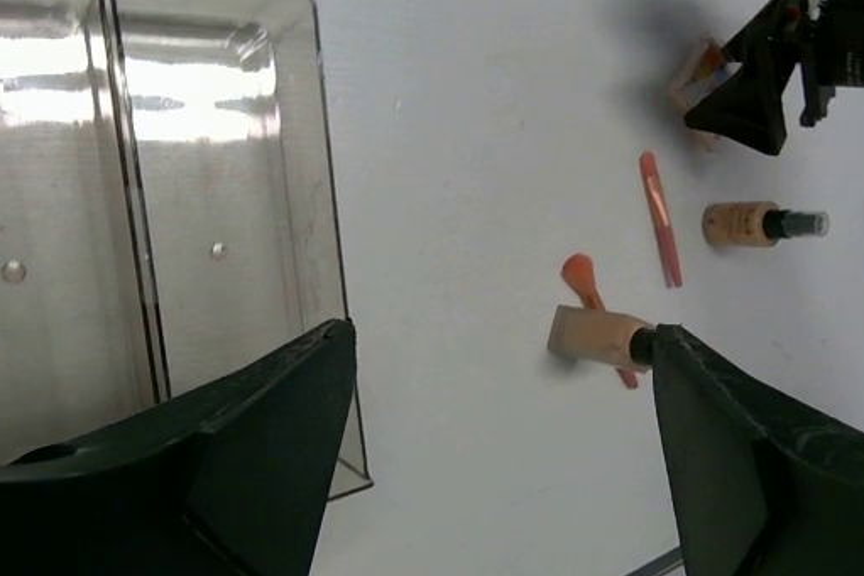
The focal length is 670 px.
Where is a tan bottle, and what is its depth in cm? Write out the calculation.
Position in the image: (746, 222)
Edge pixels: (704, 223), (827, 223)
Apparent span = 827 - 704 = 123 px
True span ~ 9.4 cm
Depth = focal length * true span / apparent span = 670 * 9.4 / 123 = 51.2 cm
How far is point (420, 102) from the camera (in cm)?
38.5
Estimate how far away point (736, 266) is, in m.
0.58
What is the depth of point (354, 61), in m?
0.36
